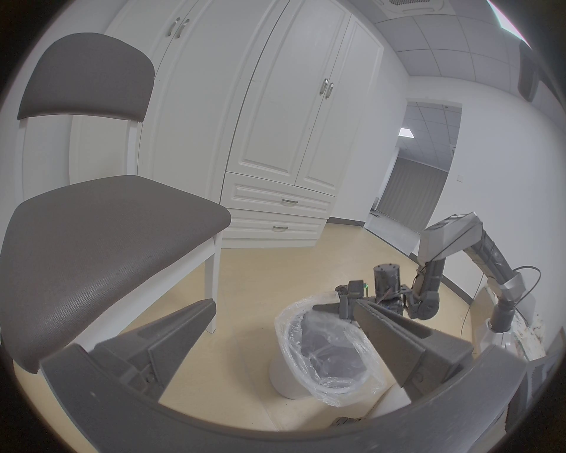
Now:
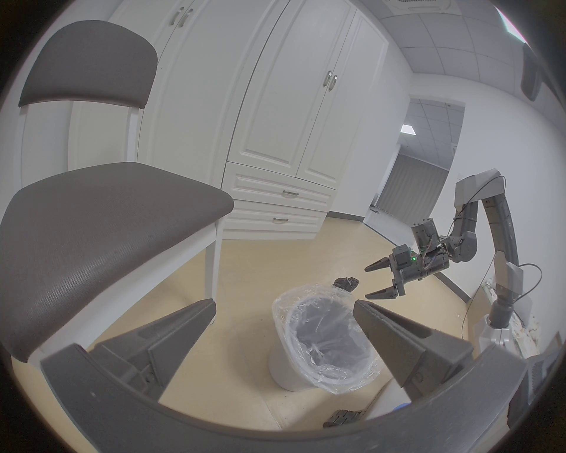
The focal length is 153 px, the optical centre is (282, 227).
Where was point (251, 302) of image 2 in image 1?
[251, 310]
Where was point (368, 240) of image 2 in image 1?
[369, 245]
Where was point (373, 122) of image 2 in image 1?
[371, 127]
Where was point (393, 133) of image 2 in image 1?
[392, 137]
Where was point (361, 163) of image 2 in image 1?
[360, 168]
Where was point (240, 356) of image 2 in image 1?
[240, 365]
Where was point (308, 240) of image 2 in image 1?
[308, 247]
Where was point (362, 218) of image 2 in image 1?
[362, 223]
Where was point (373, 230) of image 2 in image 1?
[374, 234]
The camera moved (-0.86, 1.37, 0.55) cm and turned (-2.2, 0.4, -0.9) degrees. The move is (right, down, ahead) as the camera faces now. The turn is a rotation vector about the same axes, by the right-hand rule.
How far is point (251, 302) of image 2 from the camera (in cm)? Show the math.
Match in image 1: (251, 310)
Lens distortion: too large to triangulate
Estimated depth ≈ 57.1 cm
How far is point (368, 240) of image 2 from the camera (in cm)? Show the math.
Match in image 1: (369, 245)
Lens distortion: too large to triangulate
Estimated depth ≈ 172.0 cm
